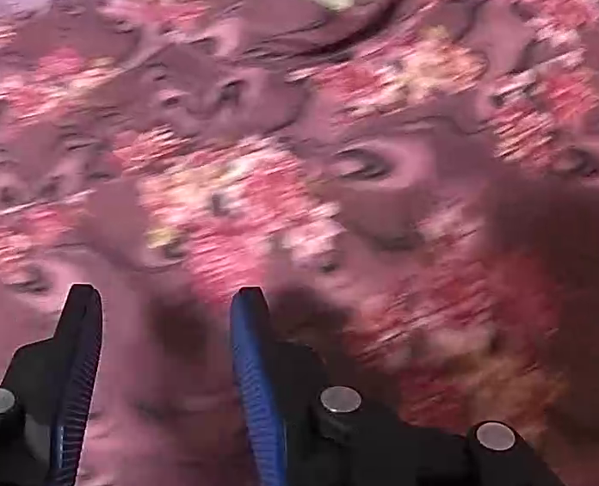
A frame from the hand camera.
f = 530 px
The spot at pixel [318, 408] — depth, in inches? Approximately 3in.
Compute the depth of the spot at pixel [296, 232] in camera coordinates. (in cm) Approximately 16cm.
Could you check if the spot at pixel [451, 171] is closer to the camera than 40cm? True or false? True.
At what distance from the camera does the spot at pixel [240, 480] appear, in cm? Approximately 13cm.
